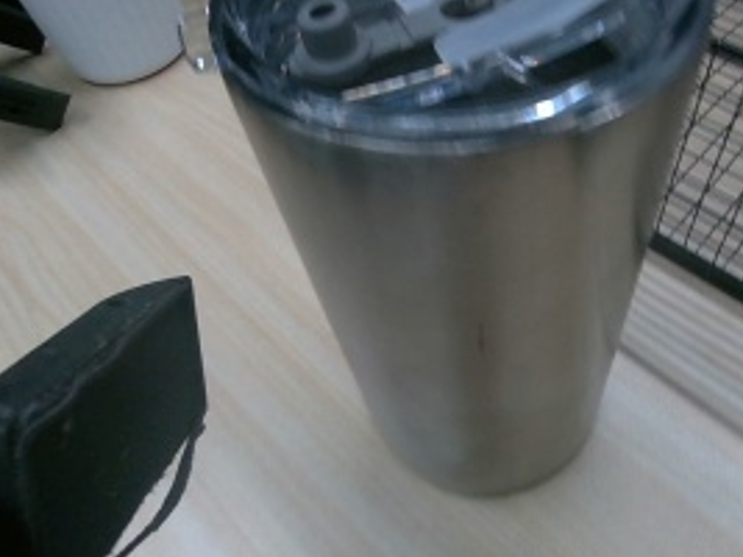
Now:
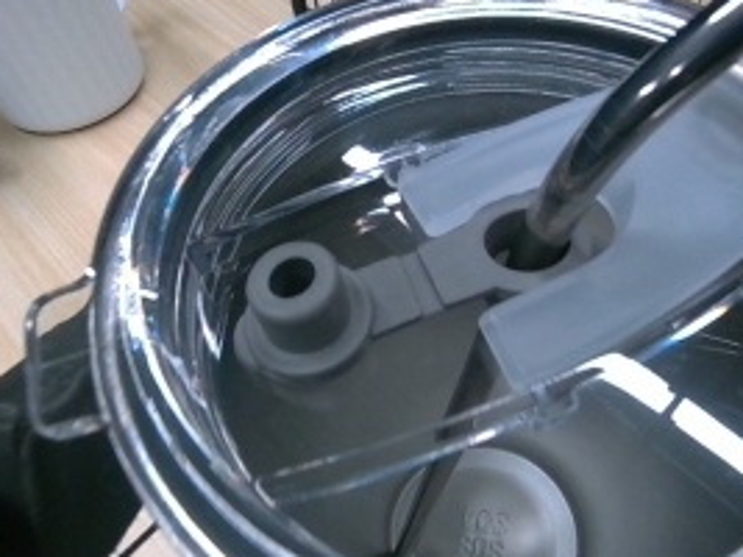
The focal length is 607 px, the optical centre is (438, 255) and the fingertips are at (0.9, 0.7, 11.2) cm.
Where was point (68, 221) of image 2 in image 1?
[133, 152]
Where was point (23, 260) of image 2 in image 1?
[99, 183]
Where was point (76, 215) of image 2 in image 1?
[140, 147]
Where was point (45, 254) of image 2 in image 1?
[117, 179]
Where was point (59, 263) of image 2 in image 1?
[129, 186]
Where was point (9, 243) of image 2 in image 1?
[86, 171]
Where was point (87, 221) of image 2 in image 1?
[149, 154]
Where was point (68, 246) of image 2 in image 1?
[135, 172]
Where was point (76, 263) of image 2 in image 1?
[143, 186]
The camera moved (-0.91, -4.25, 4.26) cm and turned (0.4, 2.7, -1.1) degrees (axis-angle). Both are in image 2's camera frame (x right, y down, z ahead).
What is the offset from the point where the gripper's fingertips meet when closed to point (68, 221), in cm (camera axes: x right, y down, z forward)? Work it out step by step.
Same point in image 1: (133, 152)
Lens distortion: small
Corrected for the turn = (133, 152) rotated by (-0.4, -2.7, 1.1) degrees = (99, 148)
Disparity in y = 148 − 221 = -73 px
Pixels from centre = 148 − 255 = -107 px
Depth = (focal length × move down − pixels from centre × move ahead) / disparity = (607 × (-4.25) − (-107) × 4.26) / (-73) = (-2579.75 − (-455.82)) / (-73) = -2123.93 / (-73) = 29.1 cm
Right of the camera ≈ -18.0 cm
Down from the camera ≈ -1.6 cm
Offset = (right, down, depth) − fingertips = (-18.0, -1.6, 29.1) − (0.9, 0.7, 11.2) = (-18.9, -2.3, 17.9) cm
Between the fingers? no
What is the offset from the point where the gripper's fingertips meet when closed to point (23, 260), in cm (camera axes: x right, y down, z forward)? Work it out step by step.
Same point in image 1: (99, 183)
Lens distortion: small
Corrected for the turn = (99, 183) rotated by (-0.4, -2.7, 1.1) degrees = (62, 178)
Disparity in y = 178 − 260 = -82 px
Pixels from centre = 178 − 255 = -77 px
Depth = (focal length × move down − pixels from centre × move ahead) / disparity = (607 × (-4.25) − (-77) × 4.26) / (-82) = (-2579.75 − (-328.02)) / (-82) = -2251.73 / (-82) = 27.5 cm
Right of the camera ≈ -19.0 cm
Down from the camera ≈ 0.2 cm
Offset = (right, down, depth) − fingertips = (-19.0, 0.2, 27.5) − (0.9, 0.7, 11.2) = (-19.9, -0.5, 16.3) cm
Between the fingers? no
